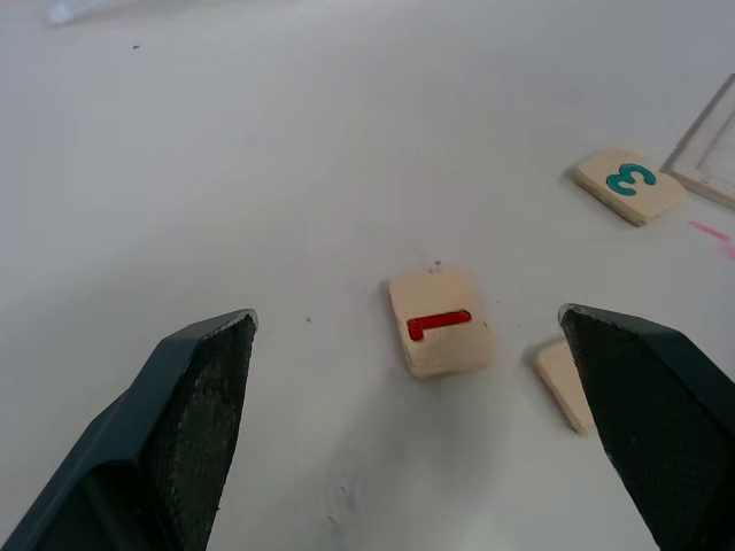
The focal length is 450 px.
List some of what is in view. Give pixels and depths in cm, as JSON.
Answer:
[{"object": "tiles", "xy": [439, 323], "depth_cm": 14.6}]

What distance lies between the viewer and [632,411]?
7.7 cm

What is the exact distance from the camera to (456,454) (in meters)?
0.124

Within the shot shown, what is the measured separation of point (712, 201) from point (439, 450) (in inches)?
5.94

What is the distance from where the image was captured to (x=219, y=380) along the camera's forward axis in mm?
79

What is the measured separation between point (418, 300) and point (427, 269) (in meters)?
0.014

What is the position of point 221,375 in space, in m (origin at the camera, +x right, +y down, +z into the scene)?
(-0.026, 0.018, 0.080)

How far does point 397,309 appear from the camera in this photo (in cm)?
15.0

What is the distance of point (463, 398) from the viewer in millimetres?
133

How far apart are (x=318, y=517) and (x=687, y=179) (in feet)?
0.622

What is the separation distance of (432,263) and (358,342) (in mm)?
40

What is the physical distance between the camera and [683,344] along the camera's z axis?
0.072m

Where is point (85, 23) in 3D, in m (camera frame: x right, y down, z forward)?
(-0.170, -0.151, 0.269)

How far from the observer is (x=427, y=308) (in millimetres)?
150

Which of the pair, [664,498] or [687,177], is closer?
[664,498]

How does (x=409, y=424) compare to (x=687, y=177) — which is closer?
(x=409, y=424)

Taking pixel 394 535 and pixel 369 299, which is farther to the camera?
pixel 369 299

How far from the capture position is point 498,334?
145 millimetres
